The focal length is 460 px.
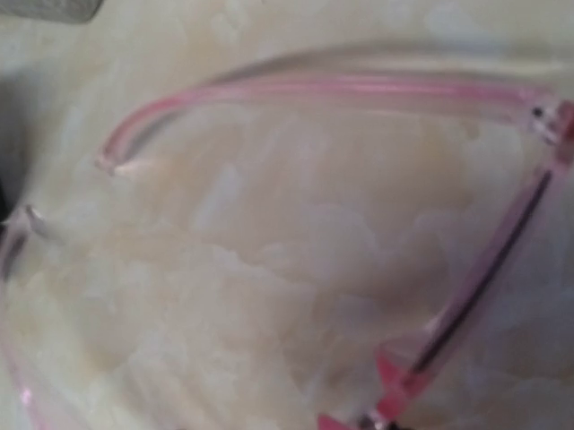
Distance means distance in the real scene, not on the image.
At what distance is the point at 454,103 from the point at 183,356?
0.362 ft

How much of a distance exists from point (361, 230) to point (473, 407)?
0.178 ft

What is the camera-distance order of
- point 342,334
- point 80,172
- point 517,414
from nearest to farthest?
point 517,414, point 342,334, point 80,172

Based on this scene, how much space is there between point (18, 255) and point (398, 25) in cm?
17.4

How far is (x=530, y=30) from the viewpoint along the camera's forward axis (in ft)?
0.366

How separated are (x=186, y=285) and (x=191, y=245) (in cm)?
1.3

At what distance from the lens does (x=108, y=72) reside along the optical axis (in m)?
0.174

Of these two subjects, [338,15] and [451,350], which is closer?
[451,350]

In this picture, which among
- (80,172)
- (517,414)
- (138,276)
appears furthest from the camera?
(80,172)

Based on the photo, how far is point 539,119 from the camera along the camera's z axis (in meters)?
0.108

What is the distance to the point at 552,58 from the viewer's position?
0.108 m

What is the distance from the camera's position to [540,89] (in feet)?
0.356

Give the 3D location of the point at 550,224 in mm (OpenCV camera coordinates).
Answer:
(66, 2, 103)

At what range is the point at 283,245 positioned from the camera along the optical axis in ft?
0.431

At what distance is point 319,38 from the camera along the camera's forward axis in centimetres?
13.7

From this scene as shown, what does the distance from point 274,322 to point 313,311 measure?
0.040 feet

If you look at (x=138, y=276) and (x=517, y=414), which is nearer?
(x=517, y=414)

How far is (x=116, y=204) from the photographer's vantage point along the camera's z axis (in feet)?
0.527

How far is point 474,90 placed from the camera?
11.6 cm

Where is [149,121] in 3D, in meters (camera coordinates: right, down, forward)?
(-0.048, -0.034, 0.160)

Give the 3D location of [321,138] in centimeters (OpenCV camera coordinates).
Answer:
(1.1, -2.2, 13.2)

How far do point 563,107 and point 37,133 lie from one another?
20.0 centimetres
